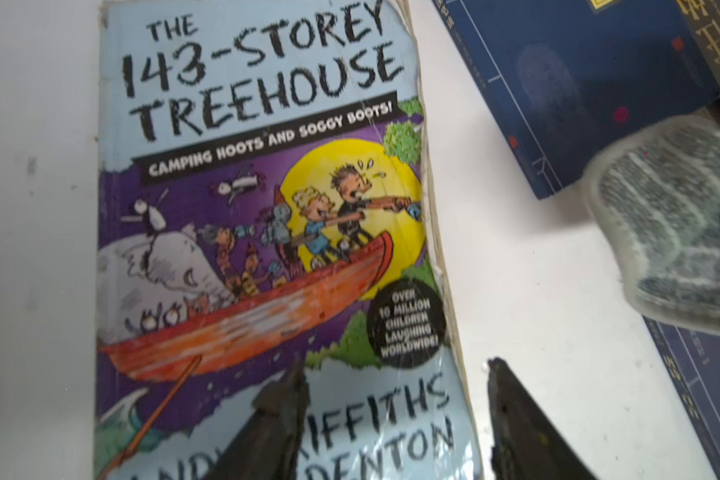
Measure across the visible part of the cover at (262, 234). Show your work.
True span ≈ 12.9 cm
Opposite edges: (99, 234), (435, 234)
Span in pixels = 435 - 99 = 336 px
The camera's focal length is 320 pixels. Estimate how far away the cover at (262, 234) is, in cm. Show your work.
Depth = focal length · true span / span in pixels = 320 · 12.9 / 336 = 12.3 cm
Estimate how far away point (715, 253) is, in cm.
11.1
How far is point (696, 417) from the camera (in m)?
0.17
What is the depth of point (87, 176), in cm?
13.4
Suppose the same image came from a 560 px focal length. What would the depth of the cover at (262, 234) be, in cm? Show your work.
Depth = focal length · true span / span in pixels = 560 · 12.9 / 336 = 21.5 cm
